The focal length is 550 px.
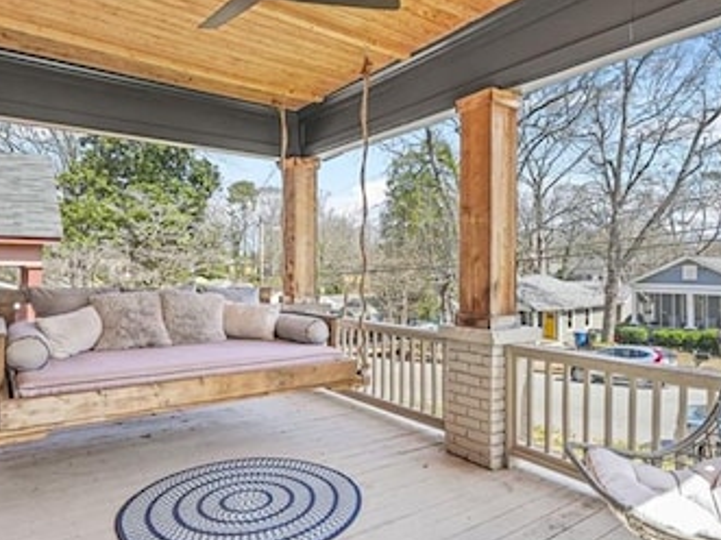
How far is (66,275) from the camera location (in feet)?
25.9

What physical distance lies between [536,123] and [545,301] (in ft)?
10.2

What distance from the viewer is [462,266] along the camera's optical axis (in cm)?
355

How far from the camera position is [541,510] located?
267 cm

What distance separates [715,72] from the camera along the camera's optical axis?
235 inches

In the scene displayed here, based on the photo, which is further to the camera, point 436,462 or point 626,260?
point 626,260

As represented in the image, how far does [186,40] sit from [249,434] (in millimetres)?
2859

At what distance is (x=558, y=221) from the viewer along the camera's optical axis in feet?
24.5

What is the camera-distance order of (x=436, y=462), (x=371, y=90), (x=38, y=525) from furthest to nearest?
(x=371, y=90)
(x=436, y=462)
(x=38, y=525)

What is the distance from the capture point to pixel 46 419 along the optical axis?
282cm

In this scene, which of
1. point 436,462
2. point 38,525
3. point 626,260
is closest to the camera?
point 38,525

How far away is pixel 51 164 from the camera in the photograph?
7.92 meters

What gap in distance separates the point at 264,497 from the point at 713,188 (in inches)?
205

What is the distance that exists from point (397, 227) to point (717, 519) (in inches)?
313

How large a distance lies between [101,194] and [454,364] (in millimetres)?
6384

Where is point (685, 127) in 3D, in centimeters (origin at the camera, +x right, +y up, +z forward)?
(394, 172, 625)

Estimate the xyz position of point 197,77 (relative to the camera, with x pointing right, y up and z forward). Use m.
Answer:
(-1.35, 1.63, 4.86)

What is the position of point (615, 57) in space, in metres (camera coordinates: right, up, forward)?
(1.36, 1.12, 2.78)

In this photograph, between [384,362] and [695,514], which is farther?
[384,362]

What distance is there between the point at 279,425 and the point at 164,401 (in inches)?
51.5

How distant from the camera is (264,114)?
5.64 meters

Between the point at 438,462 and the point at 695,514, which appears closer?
the point at 695,514

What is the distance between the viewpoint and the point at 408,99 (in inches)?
165
